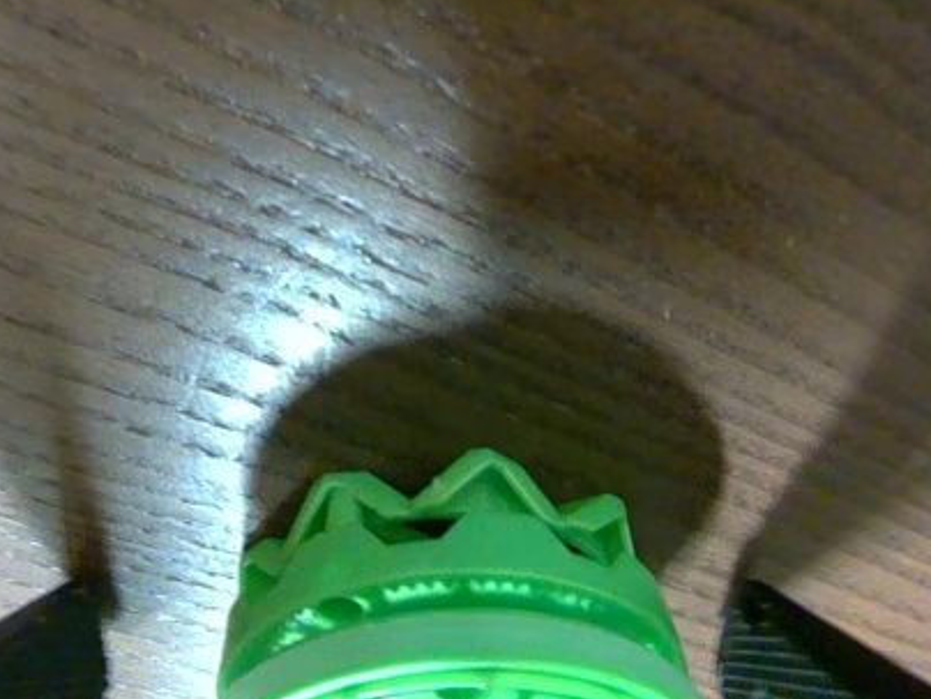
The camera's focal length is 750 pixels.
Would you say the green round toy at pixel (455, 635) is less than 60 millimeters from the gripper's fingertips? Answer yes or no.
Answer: Yes.
